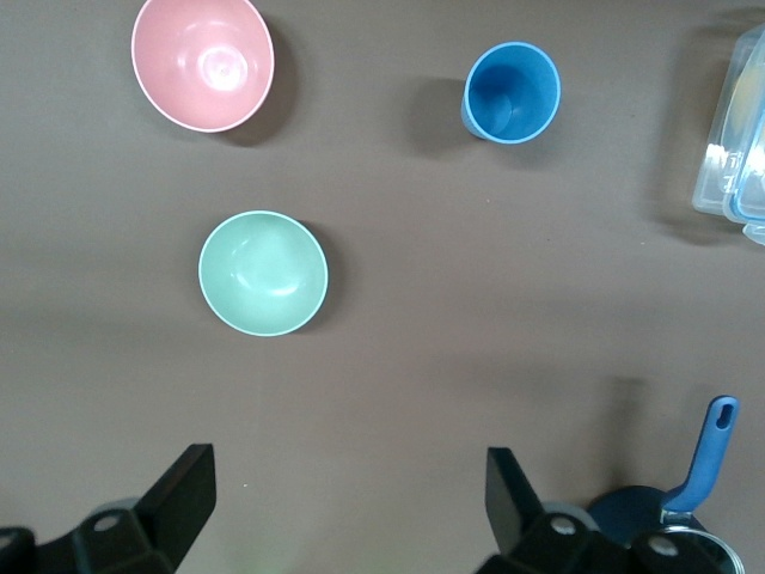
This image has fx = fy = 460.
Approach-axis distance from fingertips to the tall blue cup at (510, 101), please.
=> 14.1 in
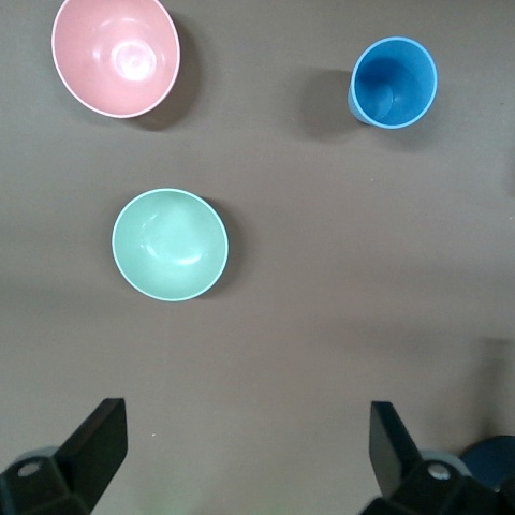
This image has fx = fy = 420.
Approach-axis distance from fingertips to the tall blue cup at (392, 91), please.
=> 14.1 in
